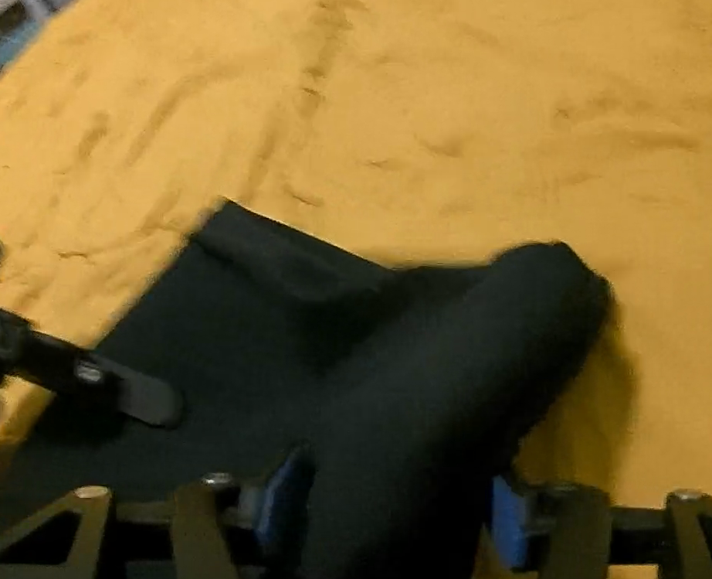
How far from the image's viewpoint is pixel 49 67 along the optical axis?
112.8 centimetres

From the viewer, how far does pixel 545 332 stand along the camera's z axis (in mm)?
153

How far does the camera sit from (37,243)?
0.52 metres

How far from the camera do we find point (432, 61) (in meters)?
0.43

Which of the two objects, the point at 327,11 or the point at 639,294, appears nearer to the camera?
the point at 639,294

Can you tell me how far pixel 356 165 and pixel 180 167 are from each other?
18.7cm

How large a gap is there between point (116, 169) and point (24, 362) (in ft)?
1.24

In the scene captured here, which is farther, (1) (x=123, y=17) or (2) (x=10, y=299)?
(1) (x=123, y=17)

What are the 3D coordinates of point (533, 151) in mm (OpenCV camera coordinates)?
(96, -76, 300)

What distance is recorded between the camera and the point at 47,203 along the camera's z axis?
590 millimetres

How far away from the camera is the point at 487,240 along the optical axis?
26.9 cm

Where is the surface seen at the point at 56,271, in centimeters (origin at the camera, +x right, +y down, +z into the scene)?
(-26.1, -1.8, 45.7)

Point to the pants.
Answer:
[439,372]

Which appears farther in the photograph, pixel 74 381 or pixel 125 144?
pixel 125 144

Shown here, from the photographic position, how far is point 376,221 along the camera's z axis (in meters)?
0.32

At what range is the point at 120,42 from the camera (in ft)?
3.27

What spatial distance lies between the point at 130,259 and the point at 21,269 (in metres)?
0.18

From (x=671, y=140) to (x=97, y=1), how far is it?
1489 millimetres
